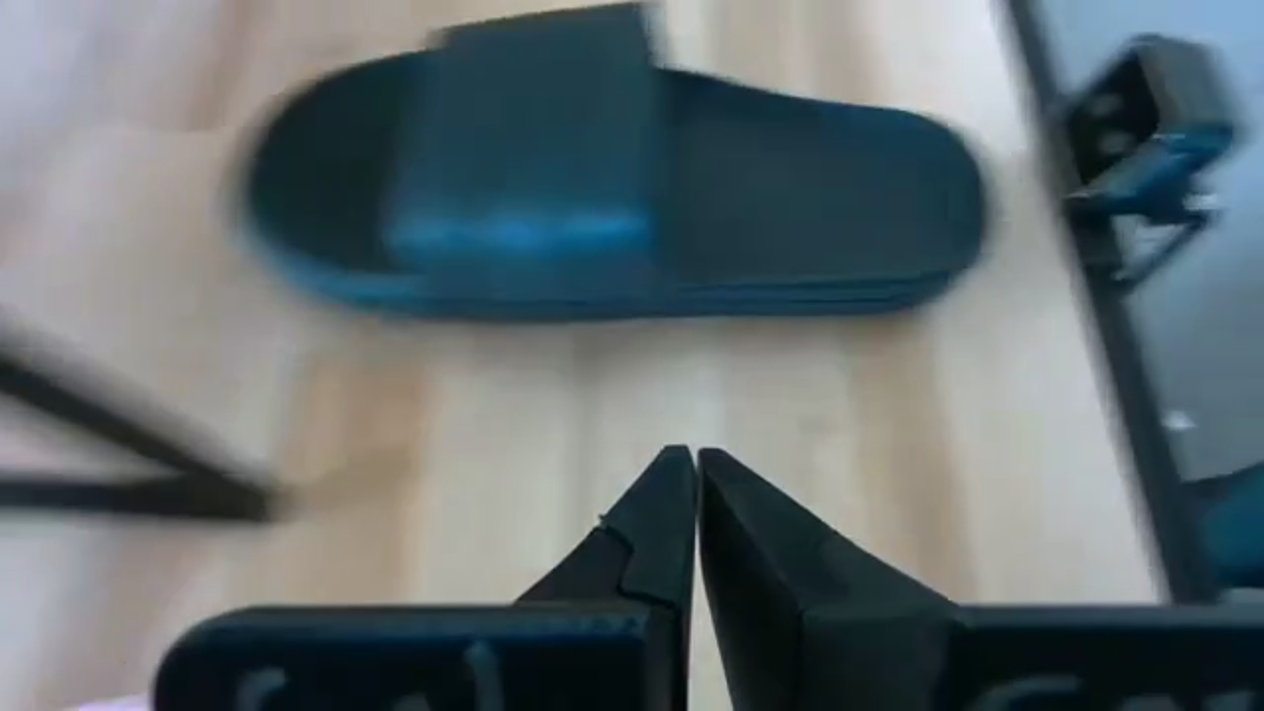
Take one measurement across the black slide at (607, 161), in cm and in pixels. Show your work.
Real span: about 23.1 cm
Edge pixels: (247, 168), (968, 155)
Span in the image = sqrt((968 - 247)^2 + (168 - 155)^2) = 721 px
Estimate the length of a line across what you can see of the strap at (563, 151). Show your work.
Real span: about 6.6 cm
Edge pixels: (405, 151), (656, 151)
Span in the image = 656 - 405 = 251 px
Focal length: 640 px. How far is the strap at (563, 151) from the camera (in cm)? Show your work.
Distance from the camera = focal length * real span / span in the image = 640 * 6.6 / 251 = 16.8 cm
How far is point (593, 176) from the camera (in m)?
0.162
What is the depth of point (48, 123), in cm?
21.4
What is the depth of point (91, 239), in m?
0.201
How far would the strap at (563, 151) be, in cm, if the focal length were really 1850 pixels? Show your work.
Distance from the camera = focal length * real span / span in the image = 1850 * 6.6 / 251 = 48.6 cm
